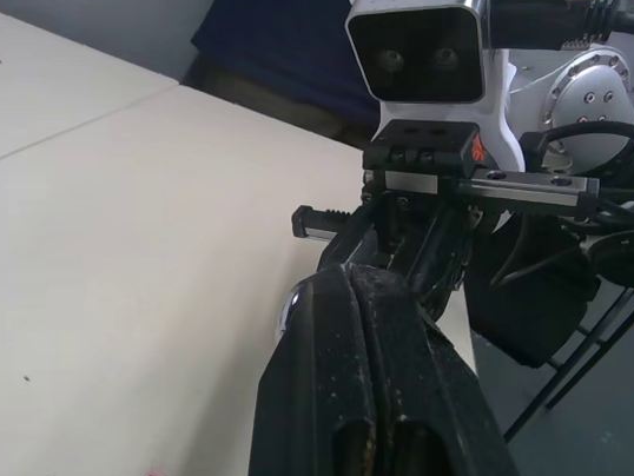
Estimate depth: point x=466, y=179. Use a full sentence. The image puts point x=466, y=179 at a depth of 15.2 centimeters.
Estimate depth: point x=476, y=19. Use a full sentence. The image puts point x=476, y=19 at a depth of 11.7 centimeters.
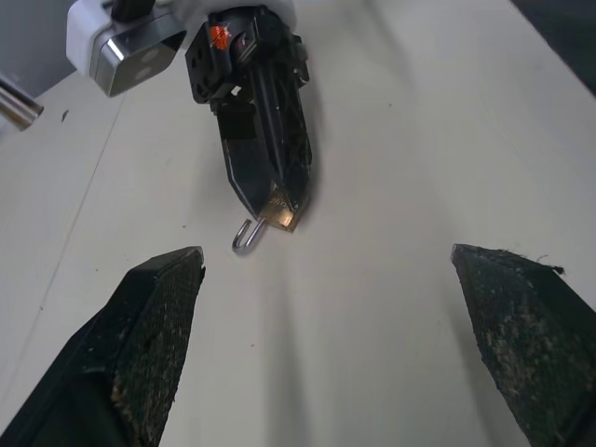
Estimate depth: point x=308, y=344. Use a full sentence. The image puts point x=308, y=344 at a depth of 16.2 centimeters.
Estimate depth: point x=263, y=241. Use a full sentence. The image puts point x=263, y=241 at a depth of 20.5 centimeters.
